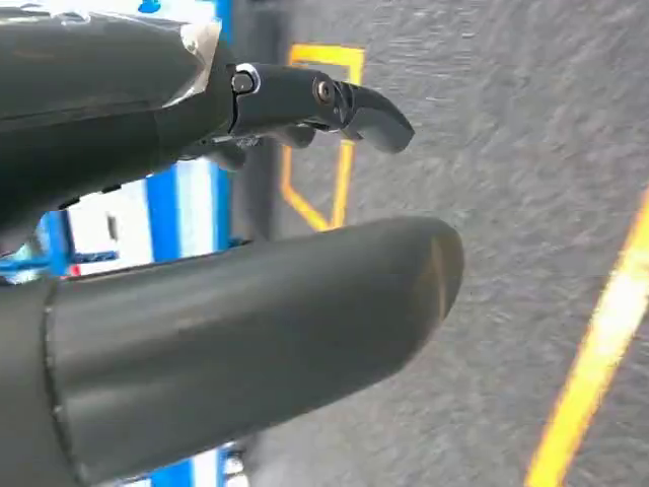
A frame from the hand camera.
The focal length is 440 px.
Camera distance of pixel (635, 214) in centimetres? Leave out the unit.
48.2
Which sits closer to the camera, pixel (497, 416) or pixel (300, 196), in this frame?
pixel (497, 416)
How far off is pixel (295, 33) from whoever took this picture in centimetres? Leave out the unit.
111.9
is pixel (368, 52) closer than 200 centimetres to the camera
Yep
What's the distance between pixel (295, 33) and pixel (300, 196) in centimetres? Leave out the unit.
41.9
